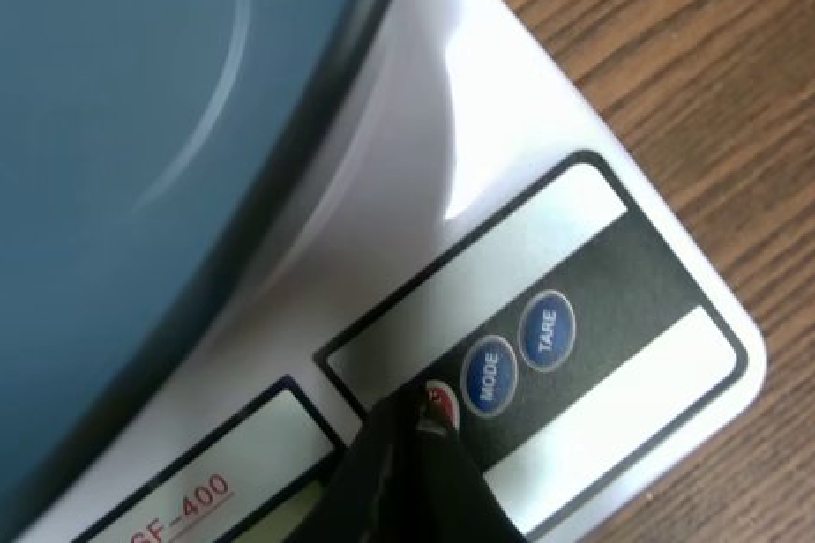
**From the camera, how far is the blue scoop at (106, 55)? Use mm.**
116 mm

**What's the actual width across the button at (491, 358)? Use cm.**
1.0 cm

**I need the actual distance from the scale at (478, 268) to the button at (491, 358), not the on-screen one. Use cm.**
1.8 cm

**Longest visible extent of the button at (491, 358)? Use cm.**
1.6 cm

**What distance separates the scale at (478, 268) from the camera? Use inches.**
4.4 in

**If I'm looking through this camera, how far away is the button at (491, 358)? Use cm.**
11.1 cm

